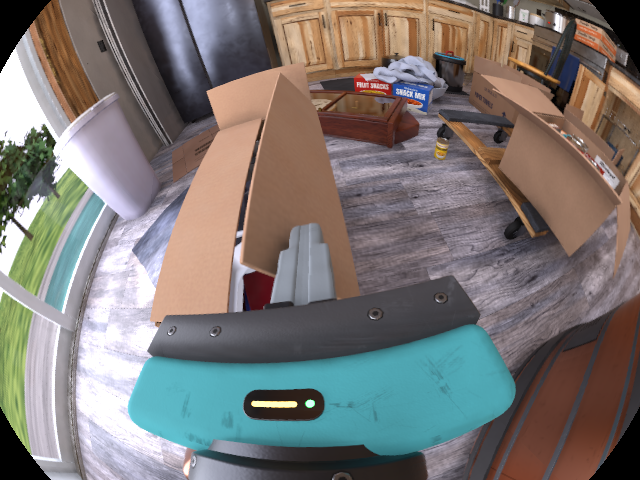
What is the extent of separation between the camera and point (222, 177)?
35.7 cm

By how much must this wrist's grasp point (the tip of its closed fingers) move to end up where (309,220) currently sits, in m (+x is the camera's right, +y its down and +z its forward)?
(-0.001, -0.015, 0.038)

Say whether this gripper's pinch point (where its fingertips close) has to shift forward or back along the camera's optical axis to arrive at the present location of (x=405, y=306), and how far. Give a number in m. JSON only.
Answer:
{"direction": "back", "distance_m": 0.095}

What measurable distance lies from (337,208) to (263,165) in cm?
11.5

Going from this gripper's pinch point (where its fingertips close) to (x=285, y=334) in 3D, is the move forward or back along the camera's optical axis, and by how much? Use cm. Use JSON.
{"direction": "back", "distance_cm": 9.5}

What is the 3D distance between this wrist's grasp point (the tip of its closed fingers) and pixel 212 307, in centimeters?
15.2

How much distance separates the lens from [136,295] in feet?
2.032

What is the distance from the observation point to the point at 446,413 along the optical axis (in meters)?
0.029

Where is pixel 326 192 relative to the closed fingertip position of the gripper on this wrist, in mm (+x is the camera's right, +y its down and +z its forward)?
(16, -54, 102)

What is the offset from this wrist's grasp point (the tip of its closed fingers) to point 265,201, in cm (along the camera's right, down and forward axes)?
(-3.1, -2.5, -0.1)

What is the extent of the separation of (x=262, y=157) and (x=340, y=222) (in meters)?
0.115

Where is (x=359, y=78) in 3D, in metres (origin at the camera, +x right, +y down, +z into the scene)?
(0.247, -1.011, 1.085)

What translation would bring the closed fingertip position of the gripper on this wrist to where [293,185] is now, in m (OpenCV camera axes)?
(-0.016, -0.048, 0.044)

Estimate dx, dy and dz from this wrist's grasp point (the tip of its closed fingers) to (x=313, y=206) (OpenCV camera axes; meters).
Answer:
(0.002, -0.030, 0.057)

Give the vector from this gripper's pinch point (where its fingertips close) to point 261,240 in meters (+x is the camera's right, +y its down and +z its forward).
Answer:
(-0.028, 0.003, -0.022)

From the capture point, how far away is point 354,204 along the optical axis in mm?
698

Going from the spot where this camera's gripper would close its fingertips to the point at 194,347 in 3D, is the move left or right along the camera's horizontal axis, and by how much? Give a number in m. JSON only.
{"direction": "left", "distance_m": 0.032}

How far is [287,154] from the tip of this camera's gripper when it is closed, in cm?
11.2

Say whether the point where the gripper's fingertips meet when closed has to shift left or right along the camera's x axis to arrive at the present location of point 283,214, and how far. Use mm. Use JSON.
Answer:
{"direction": "left", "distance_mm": 19}

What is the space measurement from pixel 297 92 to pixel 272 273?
1.501 ft
